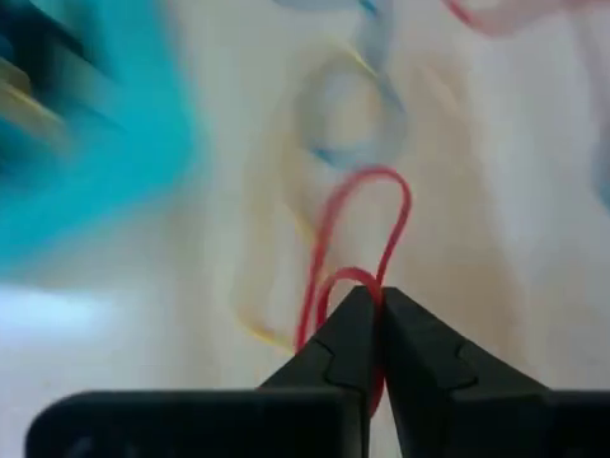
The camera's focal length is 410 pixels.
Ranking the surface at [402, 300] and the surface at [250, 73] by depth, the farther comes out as the surface at [250, 73].
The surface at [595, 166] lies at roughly 15.0 centimeters from the camera.
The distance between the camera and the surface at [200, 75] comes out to 22.0 centimeters.
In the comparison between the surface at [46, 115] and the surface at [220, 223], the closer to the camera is the surface at [220, 223].
